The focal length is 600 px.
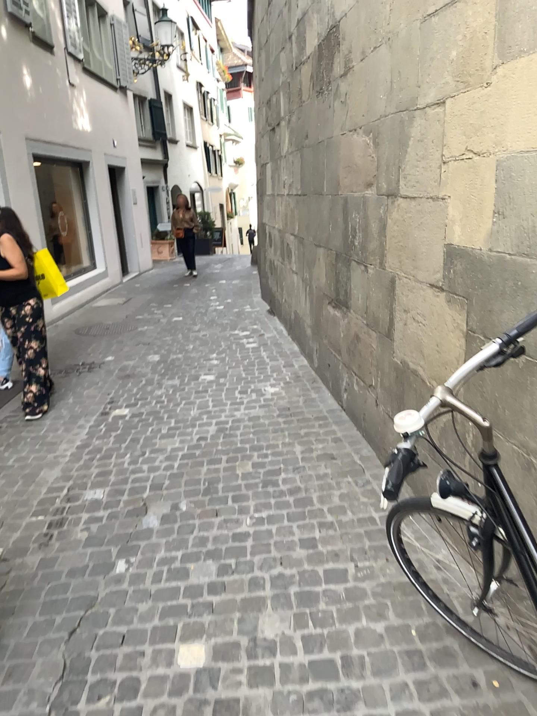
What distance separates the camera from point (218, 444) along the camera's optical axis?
3.61m

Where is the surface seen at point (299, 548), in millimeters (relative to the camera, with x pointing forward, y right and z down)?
(2514, 134, 830)

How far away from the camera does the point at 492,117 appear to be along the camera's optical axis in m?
1.88

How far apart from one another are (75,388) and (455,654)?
377 centimetres

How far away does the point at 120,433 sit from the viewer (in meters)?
3.93

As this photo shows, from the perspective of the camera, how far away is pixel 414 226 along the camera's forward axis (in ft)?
8.38

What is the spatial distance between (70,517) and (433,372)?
1.88 metres

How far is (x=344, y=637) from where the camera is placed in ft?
6.59

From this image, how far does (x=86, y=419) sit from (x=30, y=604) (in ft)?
6.45

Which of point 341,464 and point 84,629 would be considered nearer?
point 84,629

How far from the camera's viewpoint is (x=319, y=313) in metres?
4.46

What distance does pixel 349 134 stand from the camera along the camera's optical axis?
3314mm

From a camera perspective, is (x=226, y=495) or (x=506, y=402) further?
(x=226, y=495)

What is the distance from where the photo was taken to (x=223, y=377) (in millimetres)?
4855

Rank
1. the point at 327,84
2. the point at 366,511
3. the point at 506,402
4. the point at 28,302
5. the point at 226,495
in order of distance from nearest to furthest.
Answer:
the point at 506,402
the point at 366,511
the point at 226,495
the point at 327,84
the point at 28,302

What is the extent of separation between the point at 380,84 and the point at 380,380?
144 cm

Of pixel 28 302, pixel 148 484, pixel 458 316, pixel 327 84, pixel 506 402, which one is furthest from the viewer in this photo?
pixel 28 302

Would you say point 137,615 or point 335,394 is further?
point 335,394

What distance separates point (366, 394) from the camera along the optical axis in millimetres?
3354

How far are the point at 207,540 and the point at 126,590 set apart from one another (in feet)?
1.37

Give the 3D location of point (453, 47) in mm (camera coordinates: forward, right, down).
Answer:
(2096, 649, -1057)

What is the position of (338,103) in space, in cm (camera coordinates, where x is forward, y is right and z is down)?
(352, 42, -145)

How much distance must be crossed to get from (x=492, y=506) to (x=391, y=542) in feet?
1.71
